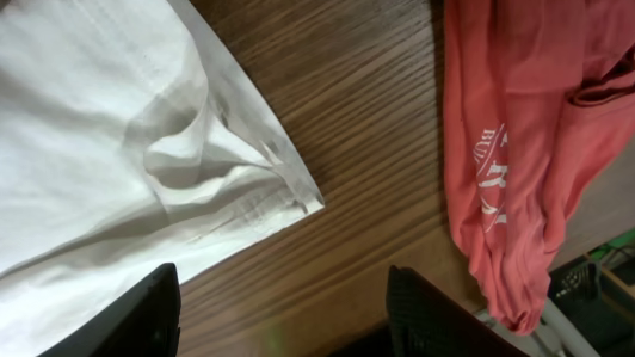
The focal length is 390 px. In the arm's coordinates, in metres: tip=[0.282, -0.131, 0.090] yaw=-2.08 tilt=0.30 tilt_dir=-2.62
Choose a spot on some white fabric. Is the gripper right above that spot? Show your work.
White fabric: at (109, 165)
Where the gripper would land: (237, 103)
Offset right in the image ≈ -0.061 m
Offset up in the image ≈ -0.026 m
Image right, in the arm's axes = (cos(yaw), sin(yaw)) = (cos(-2.08), sin(-2.08)) = (-0.487, -0.873)
Image up, in the arm's axes = (-sin(yaw), cos(yaw)) = (0.873, -0.487)
Move = offset right * image right + offset up * image up = -0.061 * (-0.487, -0.873) + (-0.026) * (0.873, -0.487) = (0.007, 0.066) m
New position = tip + move = (0.282, -0.131) + (0.007, 0.066) = (0.289, -0.065) m
Length of the move = sqrt(0.007^2 + 0.066^2) = 0.066 m
Lined up (within 0.02 m)? 0.066 >= 0.02, so no
